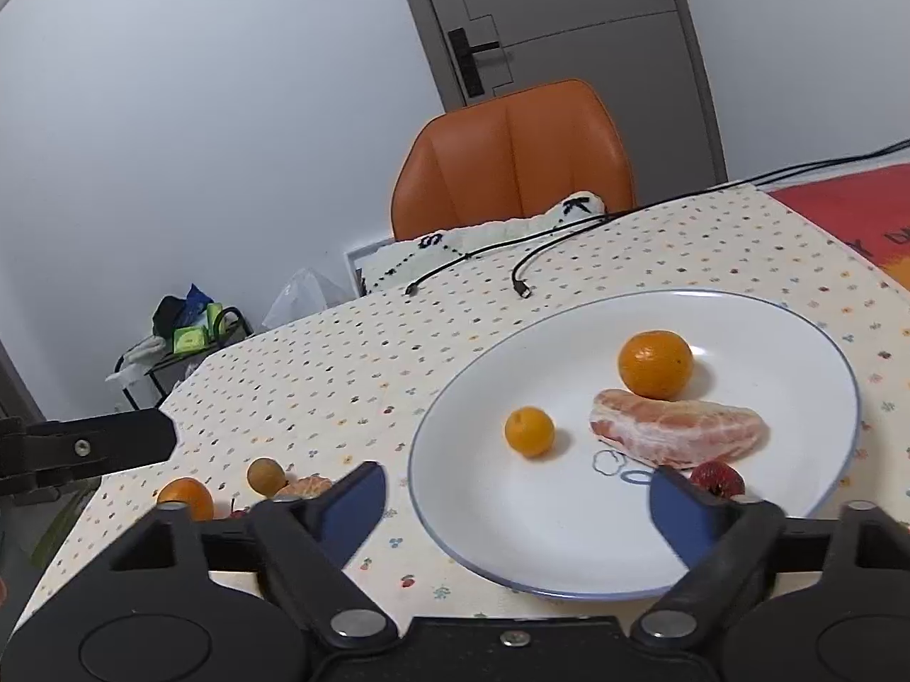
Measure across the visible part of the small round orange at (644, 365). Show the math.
Physical size ≈ 3.9 cm
Edge pixels: (617, 365), (692, 365)
Apparent size = 692 - 617 = 75 px
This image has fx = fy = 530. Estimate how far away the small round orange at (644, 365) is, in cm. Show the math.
Depth = focal length * physical size / apparent size = 530 * 3.9 / 75 = 27.6 cm
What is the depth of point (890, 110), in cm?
75.5
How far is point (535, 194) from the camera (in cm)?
95.6
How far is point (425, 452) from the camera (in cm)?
24.9
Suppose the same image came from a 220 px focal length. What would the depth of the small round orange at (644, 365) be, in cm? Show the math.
Depth = focal length * physical size / apparent size = 220 * 3.9 / 75 = 11.4 cm
